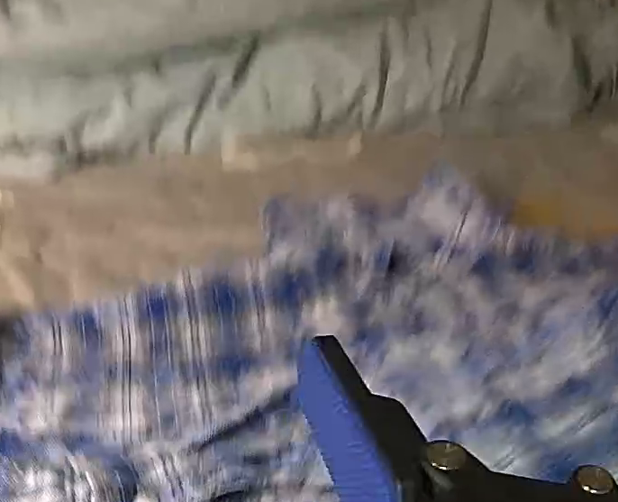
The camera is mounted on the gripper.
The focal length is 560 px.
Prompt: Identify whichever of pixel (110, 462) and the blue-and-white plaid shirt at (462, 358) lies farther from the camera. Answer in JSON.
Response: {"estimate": "blue-and-white plaid shirt at (462, 358)"}

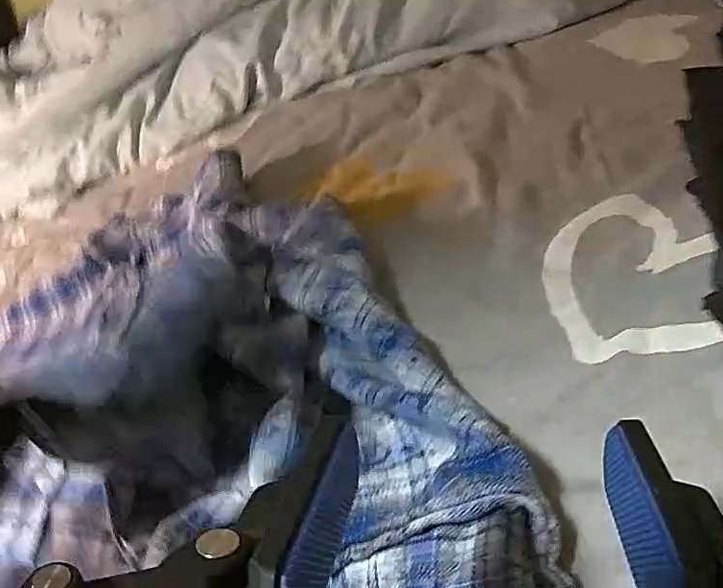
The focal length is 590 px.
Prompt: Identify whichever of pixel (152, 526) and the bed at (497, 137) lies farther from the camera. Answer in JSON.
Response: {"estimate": "bed at (497, 137)"}

